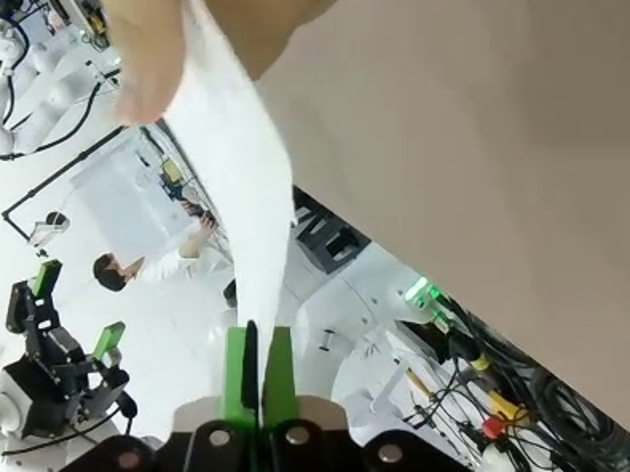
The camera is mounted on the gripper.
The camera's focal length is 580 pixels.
The depth of the spot at pixel (56, 204) is 292.1 centimeters.
The photo places the spot at pixel (397, 464) at a depth of 9.3 centimeters.
Of the spot at pixel (292, 126) and the spot at pixel (374, 313), the more remote from the camera is the spot at pixel (374, 313).
Measured from the camera, the spot at pixel (501, 447) is 109.2 centimeters away.
The vector from the spot at pixel (56, 204) to the spot at pixel (452, 276) has a length of 282.5 centimeters.
The spot at pixel (109, 201) appears at a camera distance of 286.0 centimeters.
A string stretched from the spot at pixel (109, 201) to the spot at pixel (397, 464) would measure 297.7 centimeters.
The distance from the camera to the spot at pixel (452, 276) is 55.8 centimeters.
